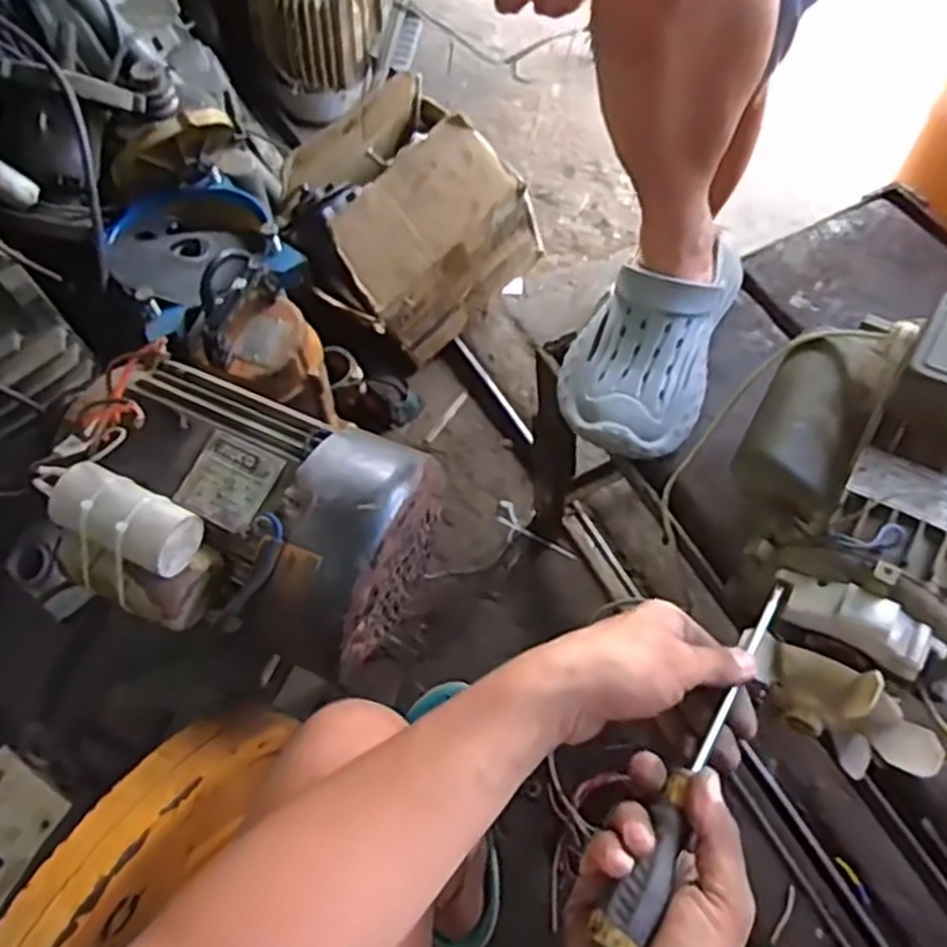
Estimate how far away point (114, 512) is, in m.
0.551
